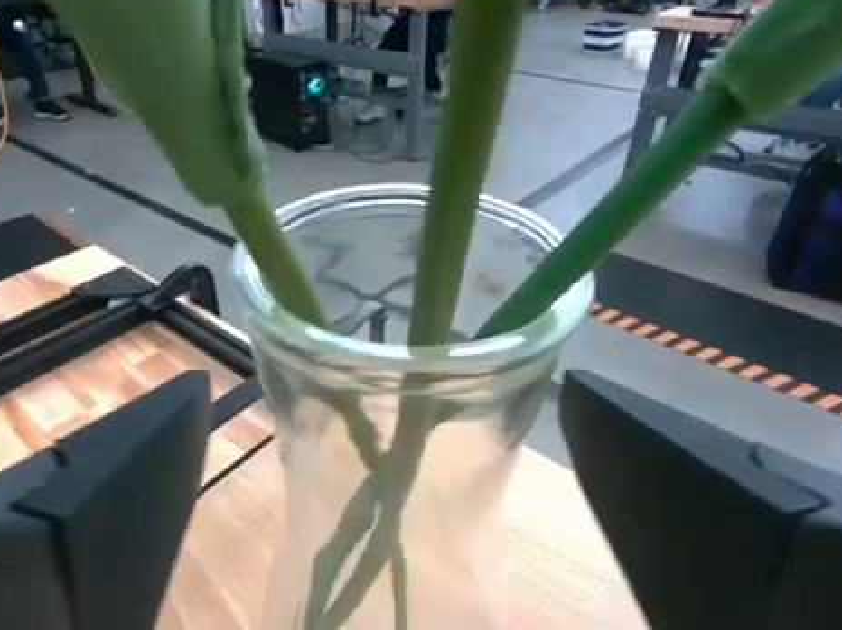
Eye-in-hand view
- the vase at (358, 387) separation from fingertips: 1 inch
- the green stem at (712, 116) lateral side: Right
